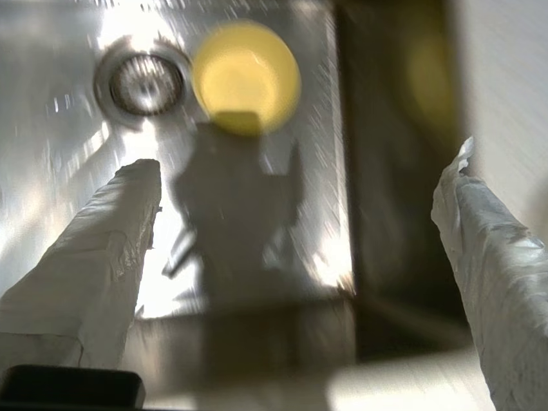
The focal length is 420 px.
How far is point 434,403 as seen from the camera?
30.7 centimetres

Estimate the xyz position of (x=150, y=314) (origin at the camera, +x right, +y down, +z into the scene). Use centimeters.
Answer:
(-13.7, 12.0, 45.3)

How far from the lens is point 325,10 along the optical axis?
523 millimetres

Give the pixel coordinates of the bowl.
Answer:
(246, 78)

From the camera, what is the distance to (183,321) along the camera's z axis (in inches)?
17.85

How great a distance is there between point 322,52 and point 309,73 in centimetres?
3.2

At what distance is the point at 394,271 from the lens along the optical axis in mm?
445

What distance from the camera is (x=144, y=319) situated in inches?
17.76

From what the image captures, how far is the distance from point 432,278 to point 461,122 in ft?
0.466

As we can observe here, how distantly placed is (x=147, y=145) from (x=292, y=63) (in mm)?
196

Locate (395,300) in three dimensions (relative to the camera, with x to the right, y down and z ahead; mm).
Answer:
(128, 101, 443)

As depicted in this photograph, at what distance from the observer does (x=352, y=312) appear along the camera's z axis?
0.482 m

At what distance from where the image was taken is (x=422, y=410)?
0.305 meters

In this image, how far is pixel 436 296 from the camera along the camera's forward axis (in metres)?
0.378
